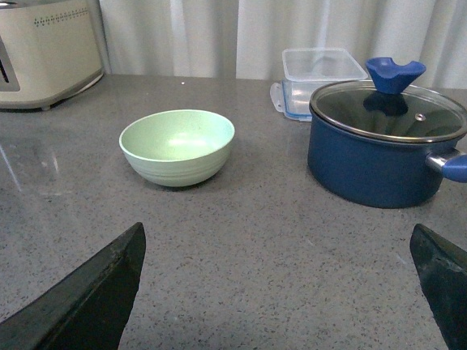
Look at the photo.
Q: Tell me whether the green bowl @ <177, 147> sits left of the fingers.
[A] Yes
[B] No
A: A
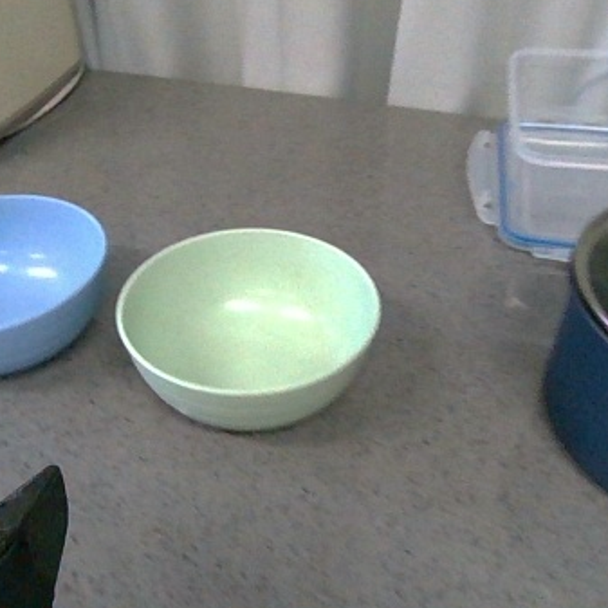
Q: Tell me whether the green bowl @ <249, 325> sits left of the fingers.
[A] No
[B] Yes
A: B
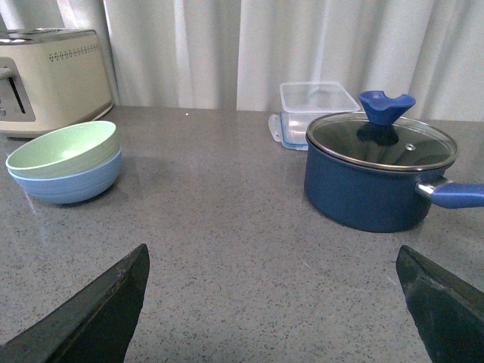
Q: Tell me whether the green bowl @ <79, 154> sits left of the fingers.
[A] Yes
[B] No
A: A
